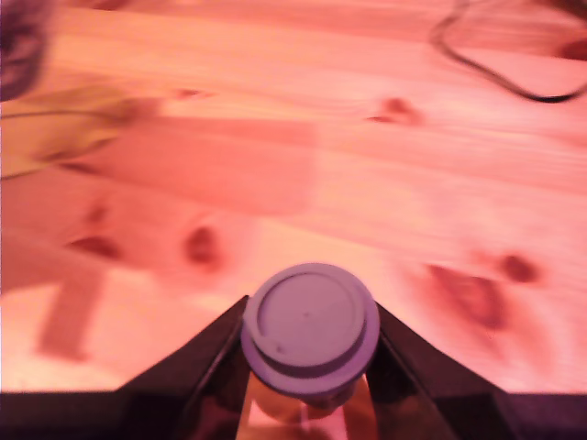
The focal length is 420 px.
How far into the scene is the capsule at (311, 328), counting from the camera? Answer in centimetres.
10.0

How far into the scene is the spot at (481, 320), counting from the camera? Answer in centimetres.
18.0

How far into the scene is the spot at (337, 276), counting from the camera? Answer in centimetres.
10.9

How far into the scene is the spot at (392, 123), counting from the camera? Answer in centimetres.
26.6

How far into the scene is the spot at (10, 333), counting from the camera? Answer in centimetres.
19.6

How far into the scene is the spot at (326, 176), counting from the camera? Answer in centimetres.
24.2

